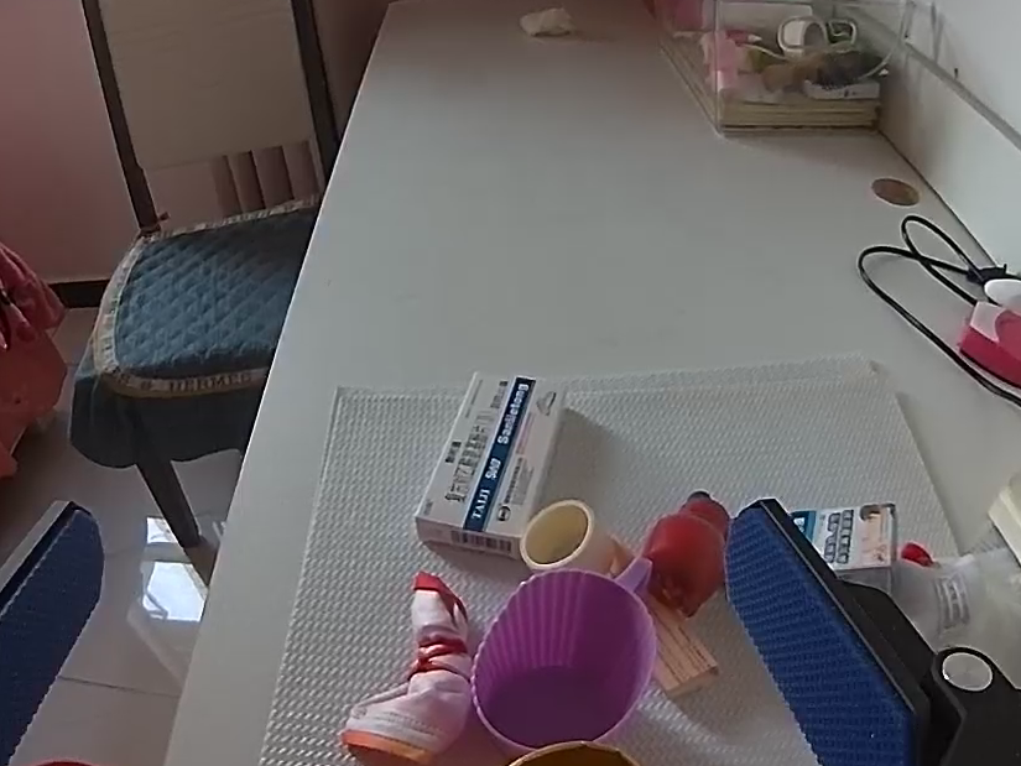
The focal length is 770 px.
Operator: Does a 10 cm opening suffice to grasp the small printed box at <486, 481> across its width?
Robot: yes
